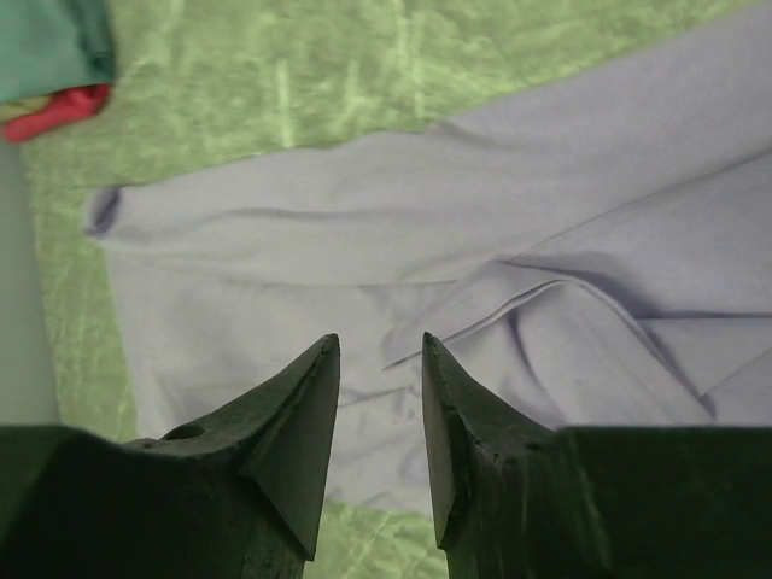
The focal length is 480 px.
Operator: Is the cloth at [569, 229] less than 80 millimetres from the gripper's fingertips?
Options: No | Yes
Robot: No
